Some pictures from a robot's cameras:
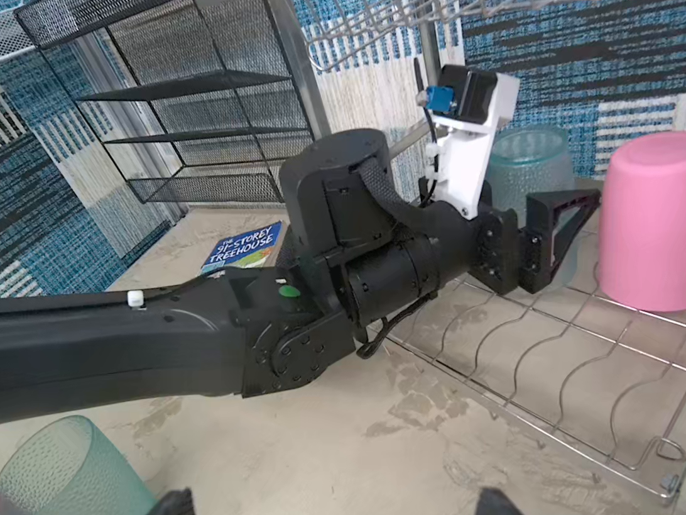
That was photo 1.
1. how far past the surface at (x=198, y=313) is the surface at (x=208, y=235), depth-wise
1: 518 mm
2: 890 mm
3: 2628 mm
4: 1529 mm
1: 518 mm
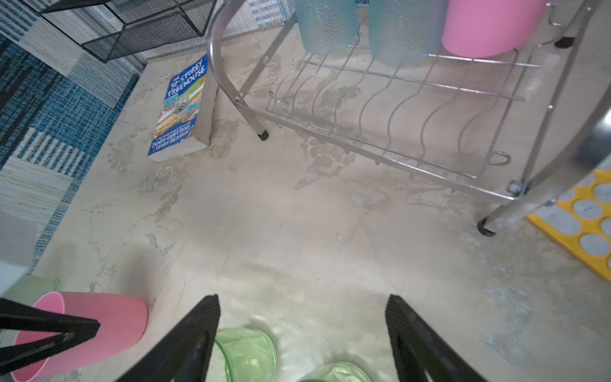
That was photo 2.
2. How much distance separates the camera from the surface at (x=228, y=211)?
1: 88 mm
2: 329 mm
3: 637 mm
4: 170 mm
2: 329 mm
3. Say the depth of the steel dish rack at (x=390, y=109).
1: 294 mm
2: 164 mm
1: 294 mm
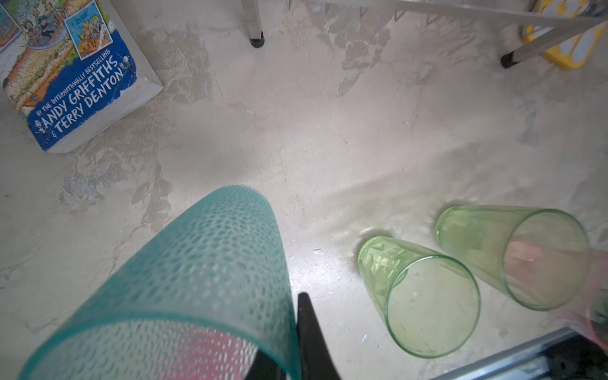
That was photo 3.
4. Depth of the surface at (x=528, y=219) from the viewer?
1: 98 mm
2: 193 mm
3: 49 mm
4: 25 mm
2: 193 mm
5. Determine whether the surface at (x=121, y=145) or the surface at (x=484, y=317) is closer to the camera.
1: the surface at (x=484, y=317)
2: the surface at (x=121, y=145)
2: the surface at (x=121, y=145)
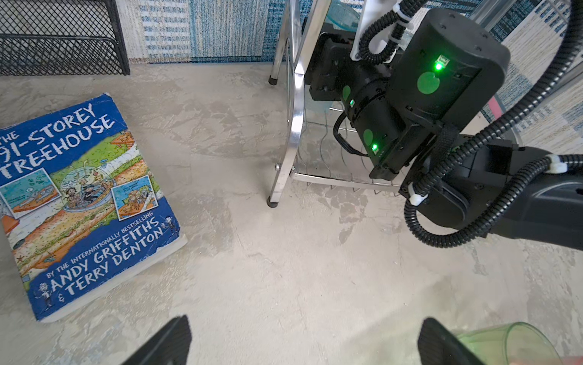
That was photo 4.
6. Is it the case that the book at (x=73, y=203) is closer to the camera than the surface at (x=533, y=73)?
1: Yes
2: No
1: Yes
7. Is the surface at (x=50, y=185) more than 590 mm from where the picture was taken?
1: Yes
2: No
2: No
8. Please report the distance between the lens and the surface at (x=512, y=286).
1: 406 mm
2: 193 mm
1: 406 mm
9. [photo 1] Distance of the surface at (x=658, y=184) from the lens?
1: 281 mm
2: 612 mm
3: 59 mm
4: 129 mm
1: 281 mm
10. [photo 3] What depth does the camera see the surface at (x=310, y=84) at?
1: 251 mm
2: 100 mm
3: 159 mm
1: 251 mm
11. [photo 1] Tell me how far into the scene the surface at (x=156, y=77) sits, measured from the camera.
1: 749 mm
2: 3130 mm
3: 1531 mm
1: 749 mm
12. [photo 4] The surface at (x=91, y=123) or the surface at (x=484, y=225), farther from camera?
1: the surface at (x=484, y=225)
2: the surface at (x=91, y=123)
2: the surface at (x=91, y=123)
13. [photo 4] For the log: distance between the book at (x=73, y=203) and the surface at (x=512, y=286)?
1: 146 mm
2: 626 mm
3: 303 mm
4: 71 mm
2: 626 mm
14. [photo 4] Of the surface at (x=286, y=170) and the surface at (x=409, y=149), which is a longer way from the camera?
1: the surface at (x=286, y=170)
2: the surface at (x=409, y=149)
1: the surface at (x=286, y=170)
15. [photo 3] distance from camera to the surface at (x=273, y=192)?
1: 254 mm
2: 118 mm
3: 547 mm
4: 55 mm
1: 254 mm
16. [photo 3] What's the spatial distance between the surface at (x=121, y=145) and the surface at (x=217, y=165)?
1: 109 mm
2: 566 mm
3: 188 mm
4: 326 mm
1: 109 mm
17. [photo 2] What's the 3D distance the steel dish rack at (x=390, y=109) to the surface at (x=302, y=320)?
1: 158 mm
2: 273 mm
2: 273 mm
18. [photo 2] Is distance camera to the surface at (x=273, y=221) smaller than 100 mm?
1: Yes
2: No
2: No
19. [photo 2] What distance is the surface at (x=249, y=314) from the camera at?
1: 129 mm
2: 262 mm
2: 262 mm
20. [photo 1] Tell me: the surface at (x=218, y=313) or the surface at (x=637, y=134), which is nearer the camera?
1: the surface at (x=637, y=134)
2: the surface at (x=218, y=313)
2: the surface at (x=218, y=313)
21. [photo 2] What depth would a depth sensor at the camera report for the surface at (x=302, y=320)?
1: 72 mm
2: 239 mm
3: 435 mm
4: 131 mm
2: 239 mm
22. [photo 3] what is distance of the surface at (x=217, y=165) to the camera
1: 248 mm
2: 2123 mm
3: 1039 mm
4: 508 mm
1: 248 mm
